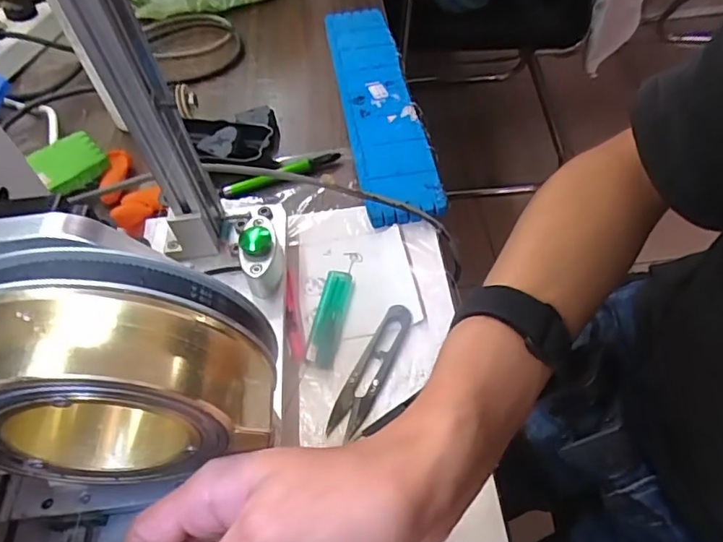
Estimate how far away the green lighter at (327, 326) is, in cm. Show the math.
Edge pixels: (342, 271), (317, 368)
Actual span ≈ 7.4 cm
Span in pixels = √((342 − 317)² + (368 − 271)²) = 100 px
Focal length ≈ 540 px
Depth = focal length × actual span / span in pixels = 540 × 7.4 / 100 = 40.0 cm
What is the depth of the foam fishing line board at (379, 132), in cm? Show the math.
Edge pixels: (347, 11), (411, 220)
Actual span ≈ 22.6 cm
Span in pixels = √((411 − 347)² + (220 − 11)²) = 219 px
Depth = focal length × actual span / span in pixels = 540 × 22.6 / 219 = 55.7 cm
